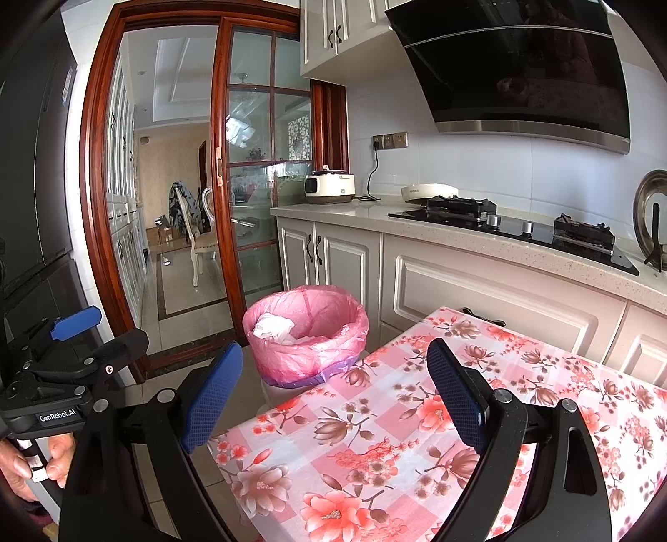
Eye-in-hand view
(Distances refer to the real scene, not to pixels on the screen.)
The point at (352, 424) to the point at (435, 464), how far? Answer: That's roughly 135 millimeters.
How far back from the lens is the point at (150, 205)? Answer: Approximately 4193 millimeters.
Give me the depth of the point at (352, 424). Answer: About 328 millimeters from the camera.
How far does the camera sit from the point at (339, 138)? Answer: That's 1545 millimeters.
